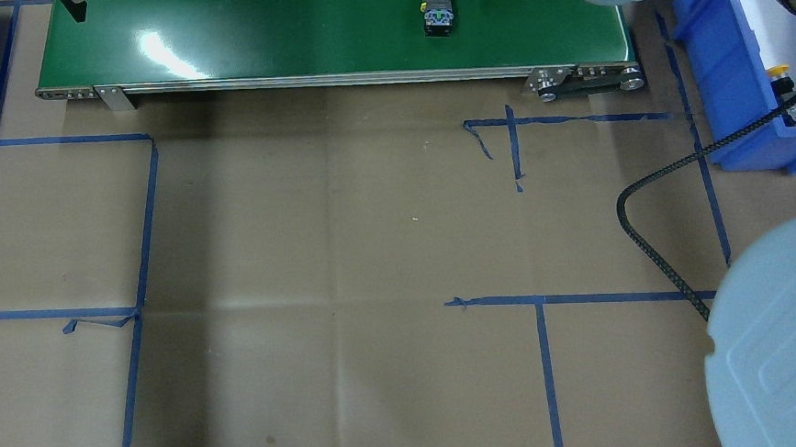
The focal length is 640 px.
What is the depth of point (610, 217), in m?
0.822
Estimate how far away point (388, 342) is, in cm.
76.7
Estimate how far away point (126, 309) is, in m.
0.798
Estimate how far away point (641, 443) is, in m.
0.711
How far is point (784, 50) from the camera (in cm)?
86.3
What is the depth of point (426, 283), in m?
0.793
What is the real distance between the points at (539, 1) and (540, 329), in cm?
42.9
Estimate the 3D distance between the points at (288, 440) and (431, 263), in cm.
26.5
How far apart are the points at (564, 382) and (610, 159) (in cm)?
29.2
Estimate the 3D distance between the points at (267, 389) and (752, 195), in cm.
65.5
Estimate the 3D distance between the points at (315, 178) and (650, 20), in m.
0.537
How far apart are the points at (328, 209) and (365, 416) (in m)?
0.251
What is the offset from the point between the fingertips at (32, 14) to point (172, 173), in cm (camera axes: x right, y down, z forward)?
6.4, 16.1, 28.3
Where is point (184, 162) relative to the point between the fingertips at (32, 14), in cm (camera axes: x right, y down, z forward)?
8.0, 14.7, 29.0
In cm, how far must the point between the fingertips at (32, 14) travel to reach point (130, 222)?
34.0
